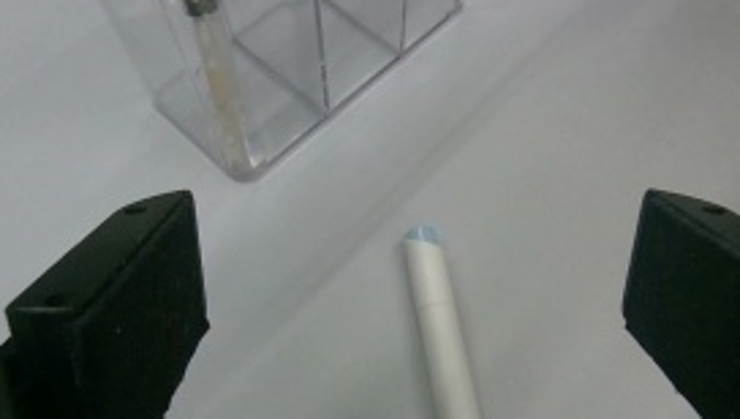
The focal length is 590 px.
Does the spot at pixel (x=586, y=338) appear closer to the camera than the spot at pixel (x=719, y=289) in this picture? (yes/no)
No.
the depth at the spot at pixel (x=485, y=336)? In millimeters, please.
190
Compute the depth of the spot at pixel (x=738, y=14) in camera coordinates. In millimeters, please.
255
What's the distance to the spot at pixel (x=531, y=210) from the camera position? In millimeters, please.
212
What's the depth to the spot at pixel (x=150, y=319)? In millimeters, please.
86
